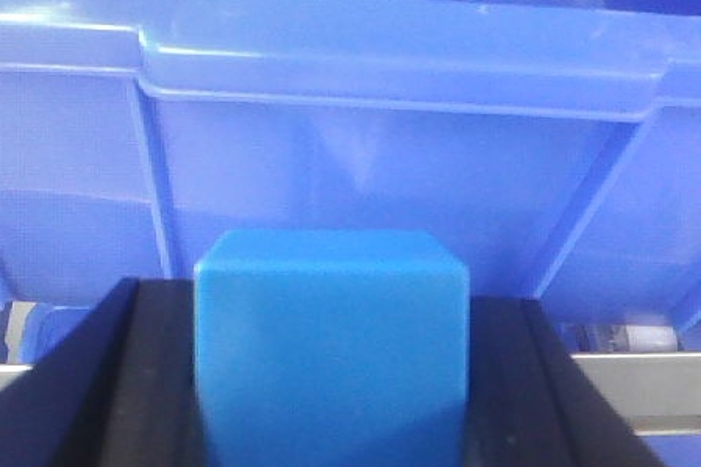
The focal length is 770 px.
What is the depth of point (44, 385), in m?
0.085
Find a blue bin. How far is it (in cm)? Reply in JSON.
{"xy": [570, 88], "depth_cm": 18.2}
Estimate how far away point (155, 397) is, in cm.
9.1
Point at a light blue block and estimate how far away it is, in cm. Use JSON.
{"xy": [331, 338], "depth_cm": 9.5}
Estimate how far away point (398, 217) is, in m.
0.257
